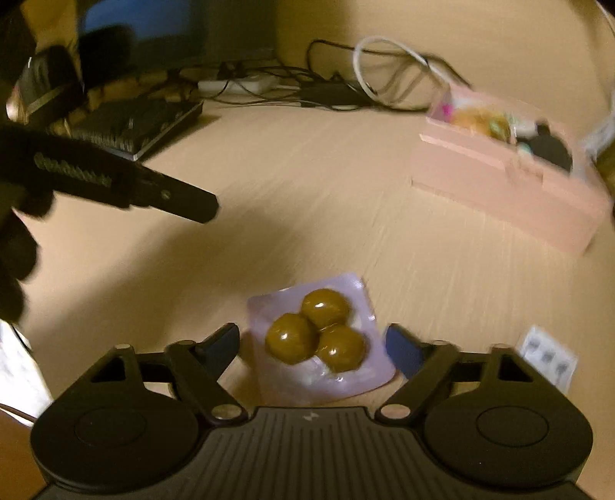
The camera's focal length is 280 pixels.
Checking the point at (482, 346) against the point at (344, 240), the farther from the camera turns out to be the point at (344, 240).
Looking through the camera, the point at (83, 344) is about 164 mm away.
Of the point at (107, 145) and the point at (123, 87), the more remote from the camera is the point at (123, 87).
